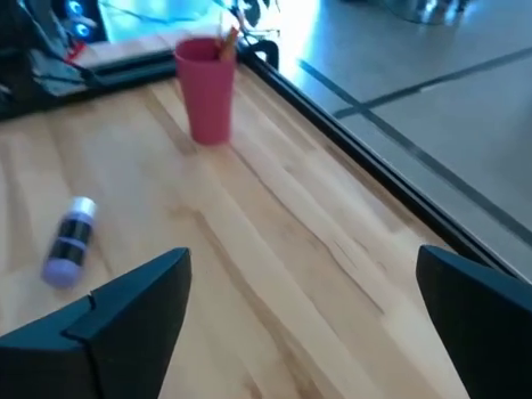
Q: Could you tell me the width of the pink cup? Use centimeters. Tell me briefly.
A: 6.4 cm wide.
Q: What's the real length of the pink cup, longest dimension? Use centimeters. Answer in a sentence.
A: It's about 13.8 cm long.
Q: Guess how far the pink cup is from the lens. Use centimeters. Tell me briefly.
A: 44.7 cm, roughly.
